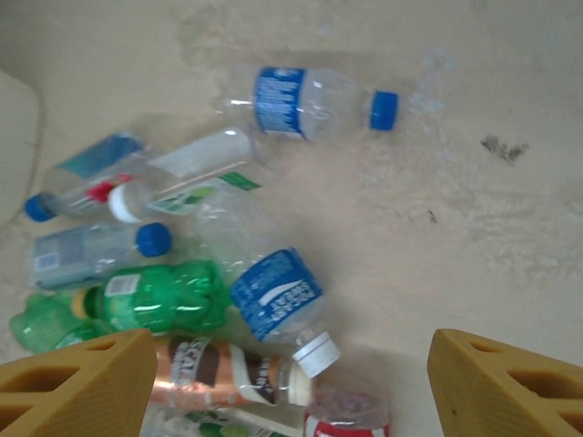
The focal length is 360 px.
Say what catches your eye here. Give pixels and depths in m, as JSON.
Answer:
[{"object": "blue-label bottle", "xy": [276, 293], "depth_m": 0.257}]

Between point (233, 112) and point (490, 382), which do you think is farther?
point (233, 112)

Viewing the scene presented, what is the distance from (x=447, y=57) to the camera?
30.1cm

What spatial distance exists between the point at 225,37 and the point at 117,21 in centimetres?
17.1

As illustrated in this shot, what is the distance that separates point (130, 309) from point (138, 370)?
9.46 inches

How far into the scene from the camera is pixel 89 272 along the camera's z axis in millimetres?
342

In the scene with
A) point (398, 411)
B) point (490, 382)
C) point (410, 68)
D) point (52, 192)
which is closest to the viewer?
point (490, 382)

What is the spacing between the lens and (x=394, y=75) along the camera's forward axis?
1.032ft

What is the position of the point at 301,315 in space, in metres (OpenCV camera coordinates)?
(0.009, 0.072, 0.261)

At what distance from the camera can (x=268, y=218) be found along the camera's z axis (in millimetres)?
334

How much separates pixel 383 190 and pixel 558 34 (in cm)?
17.6

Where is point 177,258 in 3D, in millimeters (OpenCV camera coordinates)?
(-112, 42, 358)

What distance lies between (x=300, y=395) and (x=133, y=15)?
1.531 feet

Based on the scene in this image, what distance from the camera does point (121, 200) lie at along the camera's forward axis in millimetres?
333

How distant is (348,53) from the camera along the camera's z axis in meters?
0.333

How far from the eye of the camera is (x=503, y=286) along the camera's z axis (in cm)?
26.2

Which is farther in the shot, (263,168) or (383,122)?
(263,168)

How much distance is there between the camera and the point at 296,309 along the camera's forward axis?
25.6 cm
